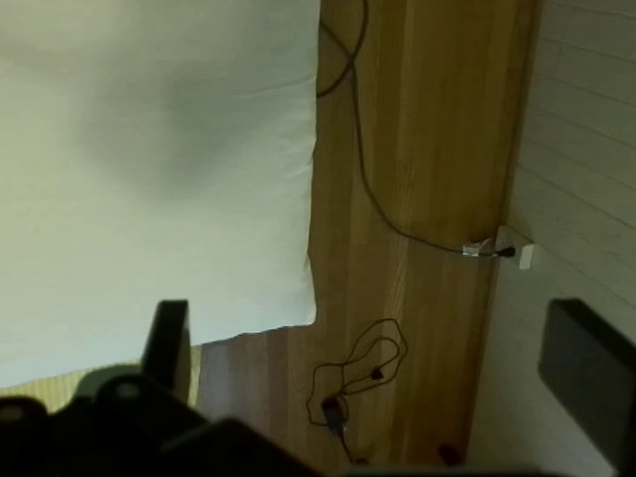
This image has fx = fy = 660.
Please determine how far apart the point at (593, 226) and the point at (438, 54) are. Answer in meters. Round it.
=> About 0.6 meters.
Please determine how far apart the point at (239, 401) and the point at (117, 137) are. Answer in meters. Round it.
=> About 1.6 meters.
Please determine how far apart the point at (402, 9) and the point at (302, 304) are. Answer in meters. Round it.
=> About 1.1 meters.
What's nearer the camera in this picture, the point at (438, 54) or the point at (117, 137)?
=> The point at (117, 137).
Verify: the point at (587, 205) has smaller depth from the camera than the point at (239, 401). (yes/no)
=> Yes.
